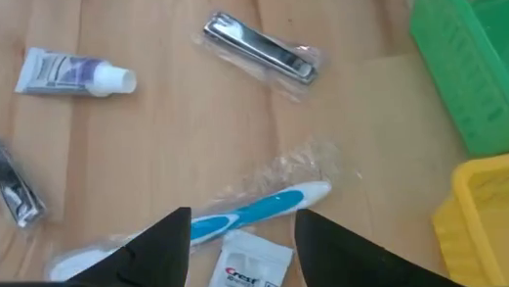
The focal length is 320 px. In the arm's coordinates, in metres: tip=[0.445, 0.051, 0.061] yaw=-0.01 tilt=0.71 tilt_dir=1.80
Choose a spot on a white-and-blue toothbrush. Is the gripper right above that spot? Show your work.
White-and-blue toothbrush: at (303, 194)
Where the gripper would land: (263, 238)
Offset right in the picture ≈ 0.023 m
Offset up in the picture ≈ 0.022 m
Picture right, in the arm's axes = (cos(yaw), sin(yaw)) = (cos(-0.01), sin(-0.01)) = (1.000, -0.010)
Picture up, in the arm's axes = (-sin(yaw), cos(yaw)) = (0.010, 1.000)
Move = offset right × picture right + offset up × picture up = 0.023 × (1.000, -0.010) + 0.022 × (0.010, 1.000) = (0.023, 0.022) m
New position = tip + move = (0.445, 0.051) + (0.023, 0.022) = (0.468, 0.073) m
Length of the move = √(0.023² + 0.022²) = 0.032 m
Lined up (within 0.02 m)? 0.032 ≥ 0.02, so no
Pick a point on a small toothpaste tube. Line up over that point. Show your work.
Small toothpaste tube: at (253, 262)
Where the gripper would land: (263, 238)
Offset right in the picture ≈ -0.006 m
Offset up in the picture ≈ -0.012 m
Picture right, in the arm's axes = (cos(yaw), sin(yaw)) = (cos(-0.01), sin(-0.01)) = (1.000, -0.010)
Picture up, in the arm's axes = (-sin(yaw), cos(yaw)) = (0.010, 1.000)
Move = offset right × picture right + offset up × picture up = -0.006 × (1.000, -0.010) + (-0.012) × (0.010, 1.000) = (-0.006, -0.012) m
New position = tip + move = (0.445, 0.051) + (-0.006, -0.012) = (0.439, 0.039) m
Length of the move = √((-0.006)² + (-0.012)²) = 0.013 m
Already lined up (within 0.02 m)? 0.013 < 0.02, so yes
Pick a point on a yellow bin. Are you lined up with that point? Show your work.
Yellow bin: at (481, 241)
Where the gripper would land: (263, 238)
Offset right in the picture ≈ 0.075 m
Offset up in the picture ≈ -0.008 m
Picture right, in the arm's axes = (cos(yaw), sin(yaw)) = (cos(-0.01), sin(-0.01)) = (1.000, -0.010)
Picture up, in the arm's axes = (-sin(yaw), cos(yaw)) = (0.010, 1.000)
Move = offset right × picture right + offset up × picture up = 0.075 × (1.000, -0.010) + (-0.008) × (0.010, 1.000) = (0.075, -0.009) m
New position = tip + move = (0.445, 0.051) + (0.075, -0.009) = (0.520, 0.042) m
Length of the move = √(0.075² + (-0.009)²) = 0.076 m
Lined up (within 0.02 m)? 0.076 ≥ 0.02, so no
